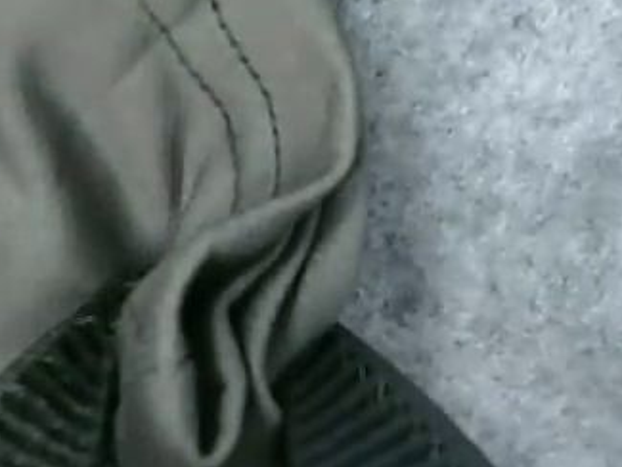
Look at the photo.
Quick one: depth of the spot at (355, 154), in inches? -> Around 4.4 in
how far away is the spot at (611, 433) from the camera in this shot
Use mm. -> Around 133 mm
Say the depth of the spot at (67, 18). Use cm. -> Around 11.3 cm
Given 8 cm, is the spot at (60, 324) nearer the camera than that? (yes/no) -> No
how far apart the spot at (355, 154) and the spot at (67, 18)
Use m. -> Around 0.042 m
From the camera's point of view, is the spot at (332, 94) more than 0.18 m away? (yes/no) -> No
